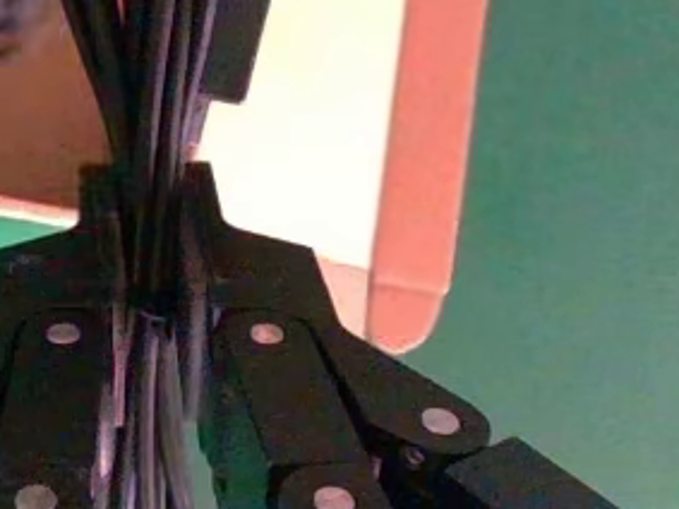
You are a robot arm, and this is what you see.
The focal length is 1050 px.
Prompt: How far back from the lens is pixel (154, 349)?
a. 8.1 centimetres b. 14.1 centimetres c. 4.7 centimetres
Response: b

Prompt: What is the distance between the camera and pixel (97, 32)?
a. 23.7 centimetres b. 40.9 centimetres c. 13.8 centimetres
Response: c

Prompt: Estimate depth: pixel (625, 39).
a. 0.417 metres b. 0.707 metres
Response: b

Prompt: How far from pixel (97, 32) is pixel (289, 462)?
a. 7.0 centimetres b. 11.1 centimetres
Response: a

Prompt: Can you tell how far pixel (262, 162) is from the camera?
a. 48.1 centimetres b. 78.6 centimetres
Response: a

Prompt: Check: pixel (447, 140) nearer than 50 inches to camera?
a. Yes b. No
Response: a

